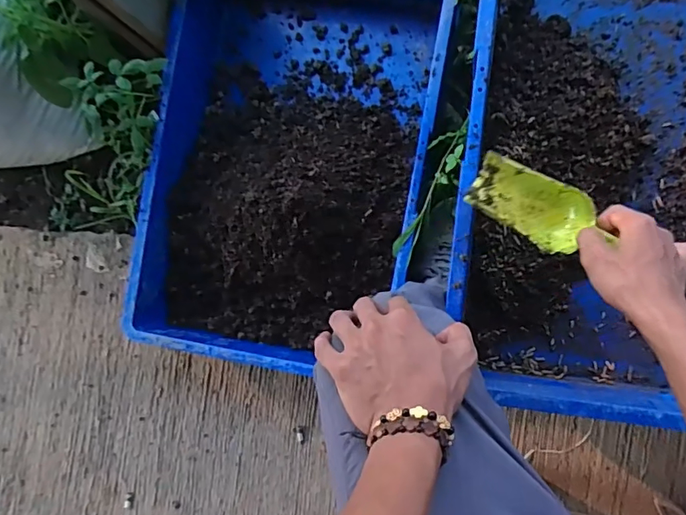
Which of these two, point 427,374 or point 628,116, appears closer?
point 427,374

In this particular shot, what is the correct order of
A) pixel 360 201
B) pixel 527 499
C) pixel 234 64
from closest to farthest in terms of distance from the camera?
1. pixel 527 499
2. pixel 360 201
3. pixel 234 64

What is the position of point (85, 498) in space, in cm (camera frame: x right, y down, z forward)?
(-50.4, 48.3, 104.7)

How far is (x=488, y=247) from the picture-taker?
658 millimetres

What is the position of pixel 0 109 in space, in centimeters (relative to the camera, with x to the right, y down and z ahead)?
(-61.9, -26.9, 103.7)

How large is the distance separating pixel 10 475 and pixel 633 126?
4.240 feet

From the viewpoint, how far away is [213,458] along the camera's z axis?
38.37 inches

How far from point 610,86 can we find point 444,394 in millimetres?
512

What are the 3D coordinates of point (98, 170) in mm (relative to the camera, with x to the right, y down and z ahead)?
(-499, -176, 1138)

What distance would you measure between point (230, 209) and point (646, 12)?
2.236 feet

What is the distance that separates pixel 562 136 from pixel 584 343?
0.916ft

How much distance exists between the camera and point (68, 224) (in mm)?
1106

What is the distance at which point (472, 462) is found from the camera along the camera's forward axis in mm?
370

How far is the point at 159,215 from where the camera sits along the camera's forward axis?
0.930m

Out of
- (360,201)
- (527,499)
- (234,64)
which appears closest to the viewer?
(527,499)

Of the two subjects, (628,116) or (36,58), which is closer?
(628,116)

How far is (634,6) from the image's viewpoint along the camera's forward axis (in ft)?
2.153

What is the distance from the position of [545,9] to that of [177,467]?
1003 millimetres

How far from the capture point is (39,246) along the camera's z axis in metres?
1.117

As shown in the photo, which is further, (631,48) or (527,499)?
(631,48)

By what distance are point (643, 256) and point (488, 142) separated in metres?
0.296

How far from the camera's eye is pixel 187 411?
1003 millimetres

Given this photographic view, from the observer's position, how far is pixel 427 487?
0.297 meters
